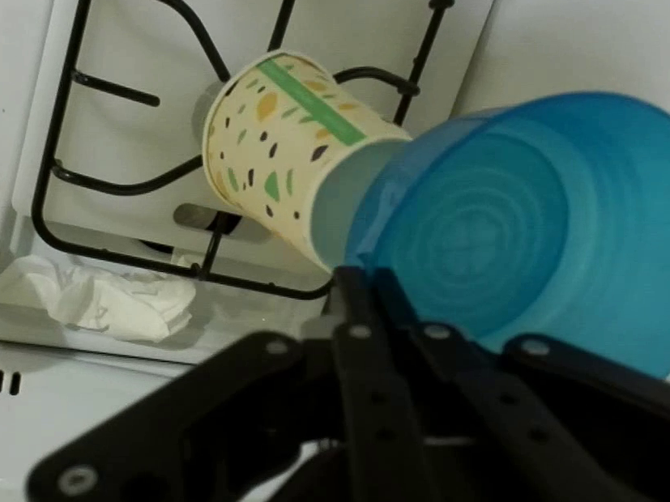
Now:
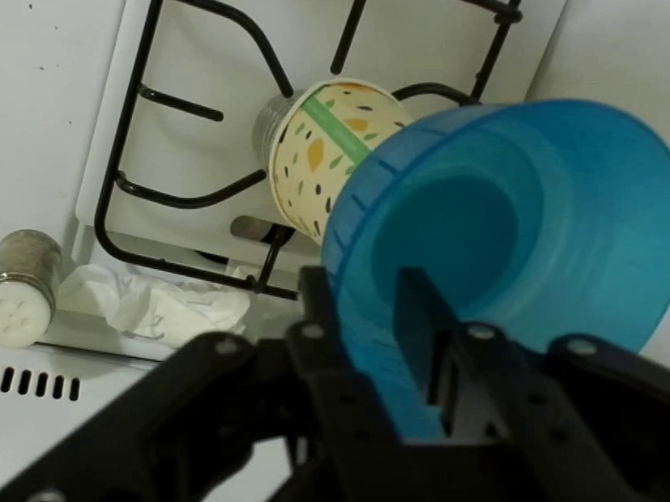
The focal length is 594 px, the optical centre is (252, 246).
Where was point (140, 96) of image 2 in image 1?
[74, 82]
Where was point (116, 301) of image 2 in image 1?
[57, 293]
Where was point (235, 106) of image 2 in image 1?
[172, 91]
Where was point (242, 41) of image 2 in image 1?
[177, 26]
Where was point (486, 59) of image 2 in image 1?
[422, 44]
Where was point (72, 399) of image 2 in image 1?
[12, 393]
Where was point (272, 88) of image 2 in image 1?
[210, 74]
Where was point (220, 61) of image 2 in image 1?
[156, 46]
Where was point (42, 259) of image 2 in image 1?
out of view
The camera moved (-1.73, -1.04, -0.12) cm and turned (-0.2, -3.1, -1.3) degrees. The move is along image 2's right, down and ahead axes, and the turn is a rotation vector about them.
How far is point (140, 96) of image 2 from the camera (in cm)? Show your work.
Match in image 1: (74, 82)
Lens distortion: small
Corrected for the turn = (74, 82) rotated by (0.2, 3.1, 1.3) degrees = (112, 79)
Disparity in x = 112 − 140 = -28 px
Pixels from centre = 112 − 252 = -140 px
Depth = (focal length × move right − pixels from centre × move ahead) / disparity = (594 × (-1.73) − (-140) × (-0.12)) / (-28) = (-1027.62 − 16.8) / (-28) = -1044.42 / (-28) = 37.3 cm
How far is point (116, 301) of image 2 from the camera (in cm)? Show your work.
Match in image 1: (57, 293)
Lens distortion: small
Corrected for the turn = (57, 293) rotated by (0.2, 3.1, 1.3) degrees = (91, 286)
Disparity in x = 91 − 116 = -25 px
Pixels from centre = 91 − 252 = -161 px
Depth = (focal length × move right − pixels from centre × move ahead) / disparity = (594 × (-1.73) − (-161) × (-0.12)) / (-25) = (-1027.62 − 19.32) / (-25) = -1046.94 / (-25) = 41.9 cm
